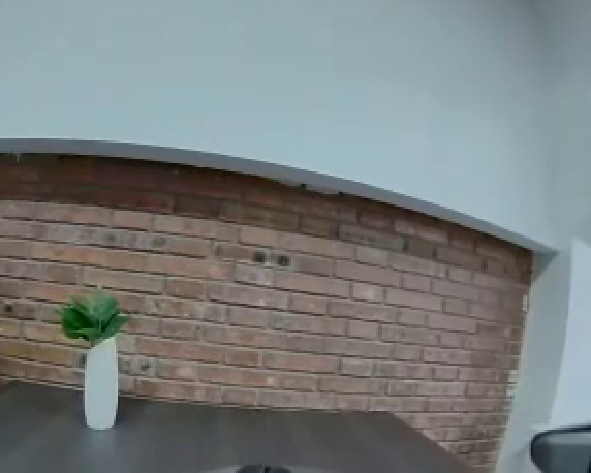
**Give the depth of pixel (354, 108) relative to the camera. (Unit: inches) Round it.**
36

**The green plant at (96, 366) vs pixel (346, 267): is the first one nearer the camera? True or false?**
true

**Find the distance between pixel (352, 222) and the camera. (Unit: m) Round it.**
1.00

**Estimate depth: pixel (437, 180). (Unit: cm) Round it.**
95

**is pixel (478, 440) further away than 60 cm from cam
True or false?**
true

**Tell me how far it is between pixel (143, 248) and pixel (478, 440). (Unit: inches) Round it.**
56

